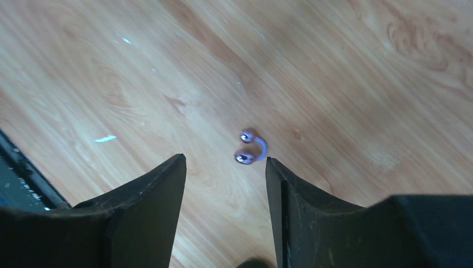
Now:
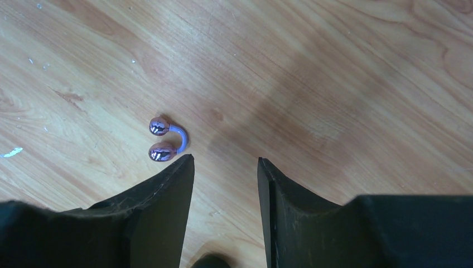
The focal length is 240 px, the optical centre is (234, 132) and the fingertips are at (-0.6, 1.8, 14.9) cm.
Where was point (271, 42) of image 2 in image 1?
[353, 87]
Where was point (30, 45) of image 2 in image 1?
[158, 58]
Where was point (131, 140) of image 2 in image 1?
[215, 144]
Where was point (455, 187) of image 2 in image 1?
out of view
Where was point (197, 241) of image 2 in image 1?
[245, 244]
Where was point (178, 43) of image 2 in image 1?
[279, 76]
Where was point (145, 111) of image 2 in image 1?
[236, 123]
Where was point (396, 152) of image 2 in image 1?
[440, 187]
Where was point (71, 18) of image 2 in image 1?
[199, 44]
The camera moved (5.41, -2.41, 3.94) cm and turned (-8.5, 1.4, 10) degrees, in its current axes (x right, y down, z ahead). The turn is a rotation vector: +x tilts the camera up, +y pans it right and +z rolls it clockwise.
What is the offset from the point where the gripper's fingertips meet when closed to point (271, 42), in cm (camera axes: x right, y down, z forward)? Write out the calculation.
Same point in image 1: (353, 87)
Lens distortion: small
With the camera's turn undone = (353, 87) rotated by (8.5, -1.4, -10) degrees = (338, 29)
Disparity in x = 338 - 271 = 67 px
Pixels from centre = 338 - 234 = 104 px
Depth = (focal length * move right - pixels from centre * move ahead) / disparity = (240 * 5.41 - 104 * 3.94) / 67 = (1298.4 - 409.76) / 67 = 888.64 / 67 = 13.3 cm
Right of the camera = (x - centre x) * depth / focal length = (271 - 234) * 13.3 / 240 = 2.1 cm
Down from the camera = (y - centre y) * depth / focal length = (42 - 132) * 13.3 / 240 = -5.0 cm
From the fingertips = (right, down, depth) - fingertips = (2.1, -5.0, 13.3) - (-0.6, 1.8, 14.9) = (2.7, -6.8, -1.6) cm
If I closed now, would that point be between the fingertips? no
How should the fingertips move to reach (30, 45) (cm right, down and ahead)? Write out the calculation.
Same point in image 1: (158, 58)
Lens distortion: small
With the camera's turn undone = (158, 58) rotated by (8.5, -1.4, -10) degrees = (131, 32)
Disparity in x = 131 - 30 = 101 px
Pixels from centre = 131 - 234 = -103 px
Depth = (focal length * move right - pixels from centre * move ahead) / disparity = (240 * 5.41 - (-103) * 3.94) / 101 = (1298.4 - (-405.82)) / 101 = 1704.22 / 101 = 16.9 cm
Right of the camera: about -14.5 cm
Down from the camera: about -6.2 cm
From the fingertips = (right, down, depth) - fingertips = (-14.5, -6.2, 16.9) - (-0.6, 1.8, 14.9) = (-13.9, -8.0, 2.0) cm
If I closed now, would that point be between the fingertips? no
